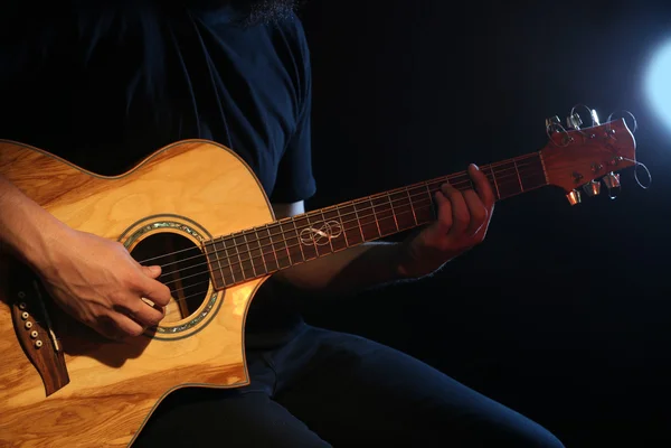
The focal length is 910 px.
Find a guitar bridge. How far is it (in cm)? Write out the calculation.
Location: (38, 335)
Edges: (18, 277), (57, 390)
Span in pixels = sqrt((57 - 18)**2 + (390 - 277)**2) = 120 px
Physical span ~ 13.5 cm
Distance = focal length * physical span / span in pixels = 910 * 13.5 / 120 = 102.4 cm
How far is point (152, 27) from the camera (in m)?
1.194
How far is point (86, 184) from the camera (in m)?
1.071
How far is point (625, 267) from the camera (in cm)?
150.6
